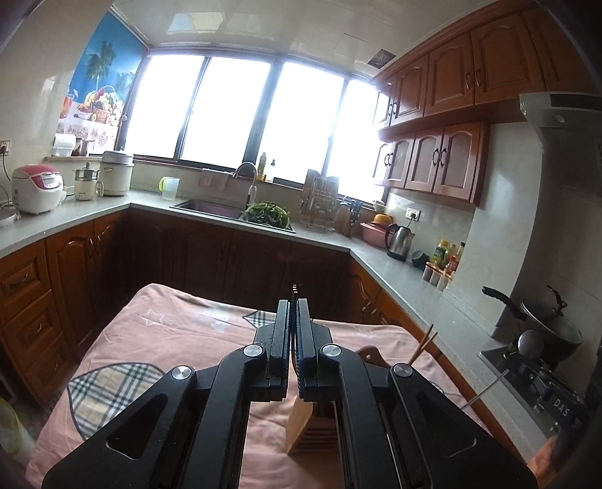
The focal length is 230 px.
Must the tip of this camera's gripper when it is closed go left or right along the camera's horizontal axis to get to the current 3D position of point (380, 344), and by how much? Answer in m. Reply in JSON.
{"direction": "right", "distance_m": 0.254}

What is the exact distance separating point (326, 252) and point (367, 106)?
5.110ft

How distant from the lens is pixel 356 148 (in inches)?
77.87

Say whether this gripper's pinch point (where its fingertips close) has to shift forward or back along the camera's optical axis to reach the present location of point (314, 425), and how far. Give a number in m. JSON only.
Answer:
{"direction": "forward", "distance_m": 0.083}

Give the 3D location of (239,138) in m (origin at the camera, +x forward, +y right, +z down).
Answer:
(1.866, -0.446, -0.953)

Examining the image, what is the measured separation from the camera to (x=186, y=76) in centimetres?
160.2

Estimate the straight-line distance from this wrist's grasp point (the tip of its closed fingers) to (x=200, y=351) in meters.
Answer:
0.37

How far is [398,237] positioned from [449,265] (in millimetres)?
452

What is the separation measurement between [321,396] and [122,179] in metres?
1.71

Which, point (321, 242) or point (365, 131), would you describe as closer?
point (321, 242)

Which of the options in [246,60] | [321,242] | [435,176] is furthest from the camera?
[246,60]

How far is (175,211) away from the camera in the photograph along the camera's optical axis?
124.2cm

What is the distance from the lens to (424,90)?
98.2cm

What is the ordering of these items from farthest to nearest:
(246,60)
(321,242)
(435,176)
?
(246,60), (321,242), (435,176)

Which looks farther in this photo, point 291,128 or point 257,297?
point 291,128

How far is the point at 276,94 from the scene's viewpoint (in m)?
1.78

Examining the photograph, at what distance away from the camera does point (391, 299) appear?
2.918ft

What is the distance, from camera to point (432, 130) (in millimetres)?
1075

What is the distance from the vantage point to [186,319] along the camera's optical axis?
19.20 inches

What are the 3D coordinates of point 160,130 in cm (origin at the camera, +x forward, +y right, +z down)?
(173.5, -121.0, -109.2)

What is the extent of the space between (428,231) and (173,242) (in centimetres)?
169.2

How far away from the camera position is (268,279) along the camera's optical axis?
1427 millimetres

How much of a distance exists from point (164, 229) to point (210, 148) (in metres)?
0.98

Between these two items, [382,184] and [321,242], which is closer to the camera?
[321,242]

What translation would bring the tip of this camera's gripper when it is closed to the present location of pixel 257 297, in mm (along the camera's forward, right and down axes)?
(1328, -205, 288)

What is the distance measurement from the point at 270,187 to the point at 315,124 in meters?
0.74

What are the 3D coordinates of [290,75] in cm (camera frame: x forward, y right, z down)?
(172.9, 0.9, -158.5)
